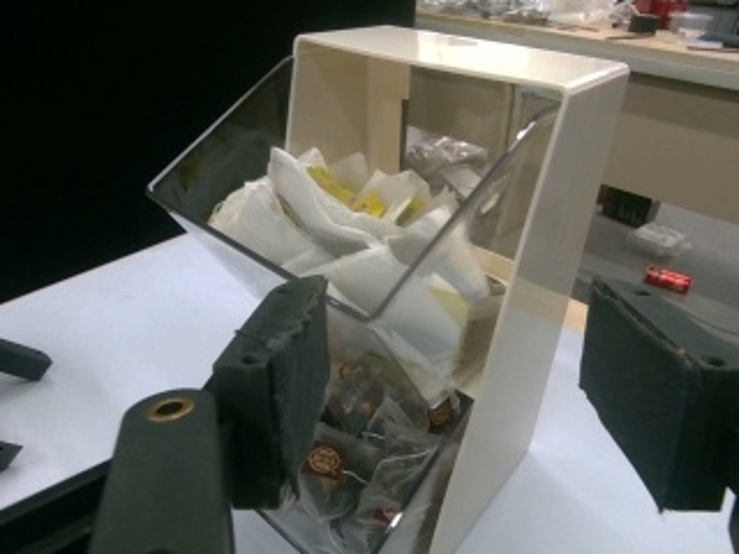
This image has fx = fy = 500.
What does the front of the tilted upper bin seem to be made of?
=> It seems to be made of clear plastic.
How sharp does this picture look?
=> Somewhat soft and grainy
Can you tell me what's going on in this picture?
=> A black gripper is held open in front of a cream-coloured dispenser on a white table, with pale paper packets in its upper bin and small see-through bags with brown tags below.
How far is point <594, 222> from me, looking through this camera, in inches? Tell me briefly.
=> The distance between the lens and point <594, 222> is 75.0 inches.
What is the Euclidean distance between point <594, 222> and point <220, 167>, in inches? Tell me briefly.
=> Measured point to point, point <594, 222> and point <220, 167> are 76.2 inches apart.
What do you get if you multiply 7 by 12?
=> 84
